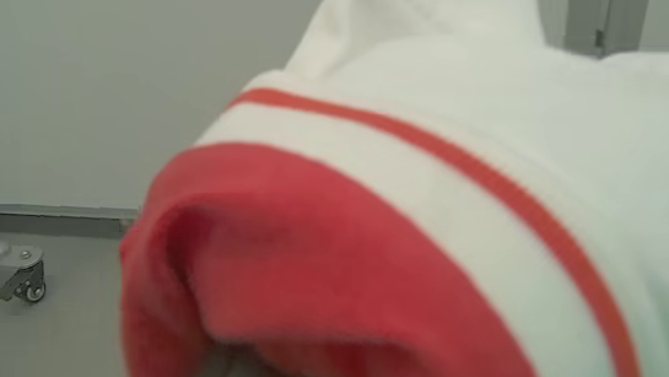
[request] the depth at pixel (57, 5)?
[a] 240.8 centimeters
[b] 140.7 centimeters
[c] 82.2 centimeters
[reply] [c] 82.2 centimeters
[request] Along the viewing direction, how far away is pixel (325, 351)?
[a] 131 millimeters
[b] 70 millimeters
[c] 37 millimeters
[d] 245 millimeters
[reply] [b] 70 millimeters
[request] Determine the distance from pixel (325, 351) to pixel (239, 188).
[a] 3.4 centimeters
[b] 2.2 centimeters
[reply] [b] 2.2 centimeters
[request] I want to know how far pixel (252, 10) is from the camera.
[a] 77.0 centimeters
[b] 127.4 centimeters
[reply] [a] 77.0 centimeters
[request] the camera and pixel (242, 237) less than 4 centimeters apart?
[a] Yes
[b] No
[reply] [b] No
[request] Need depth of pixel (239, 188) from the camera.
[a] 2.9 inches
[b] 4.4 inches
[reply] [a] 2.9 inches
